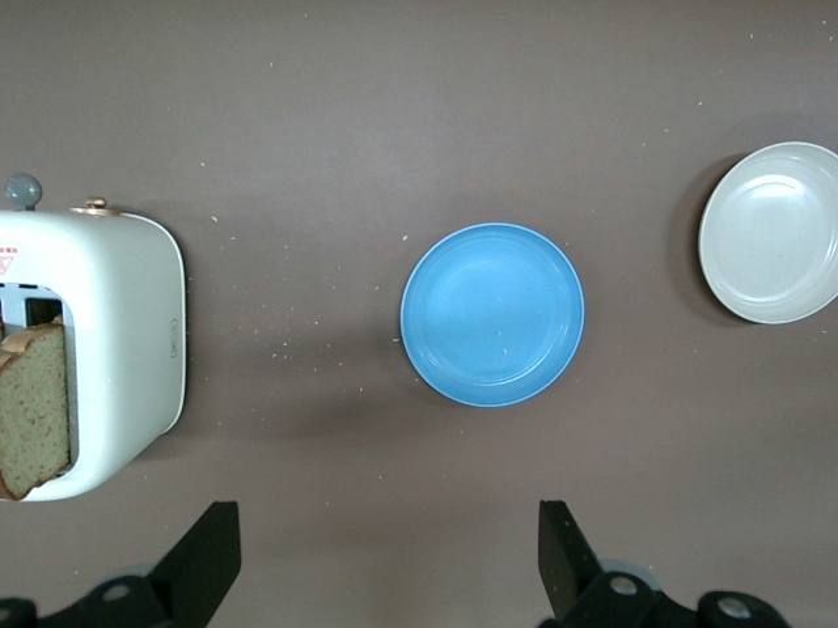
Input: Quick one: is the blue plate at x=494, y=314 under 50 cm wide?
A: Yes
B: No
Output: A
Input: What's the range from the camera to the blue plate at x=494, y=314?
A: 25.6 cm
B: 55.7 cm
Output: B
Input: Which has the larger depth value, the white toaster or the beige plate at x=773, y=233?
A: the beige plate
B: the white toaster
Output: A
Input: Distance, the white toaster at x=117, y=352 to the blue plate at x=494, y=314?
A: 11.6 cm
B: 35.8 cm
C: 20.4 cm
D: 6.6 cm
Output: B
